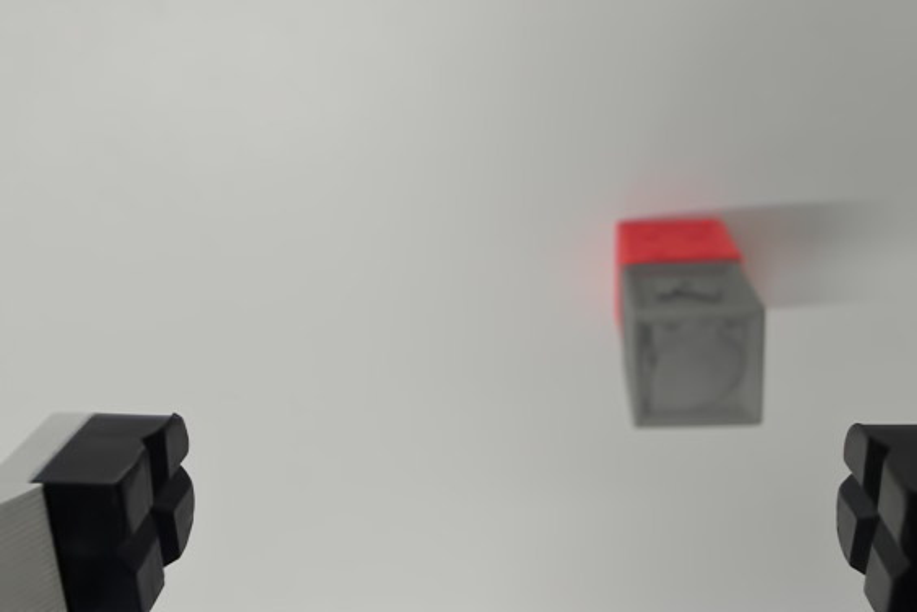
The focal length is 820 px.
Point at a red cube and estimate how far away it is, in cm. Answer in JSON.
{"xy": [675, 241], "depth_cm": 40.8}
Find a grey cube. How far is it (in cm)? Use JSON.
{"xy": [695, 354], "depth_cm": 33.9}
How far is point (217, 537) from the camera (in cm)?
49.9
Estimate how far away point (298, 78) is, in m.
0.410
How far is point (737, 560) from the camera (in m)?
0.496
